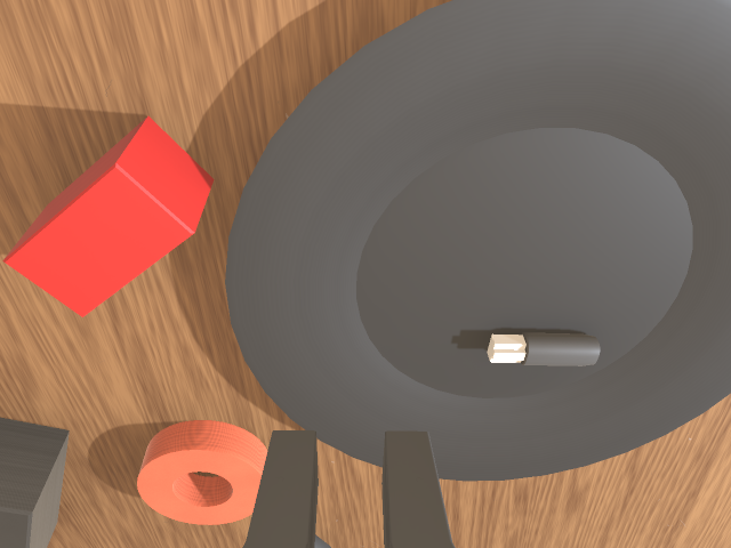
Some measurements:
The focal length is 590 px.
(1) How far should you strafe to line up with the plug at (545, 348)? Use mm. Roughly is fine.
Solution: 87 right
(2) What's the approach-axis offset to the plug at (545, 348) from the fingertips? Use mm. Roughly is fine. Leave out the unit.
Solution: 111
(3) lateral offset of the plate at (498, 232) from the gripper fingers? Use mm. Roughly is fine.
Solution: 60 right
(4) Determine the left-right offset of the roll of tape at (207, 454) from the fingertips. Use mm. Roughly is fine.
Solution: 76 left
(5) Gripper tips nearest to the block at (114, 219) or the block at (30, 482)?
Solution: block at (114, 219)
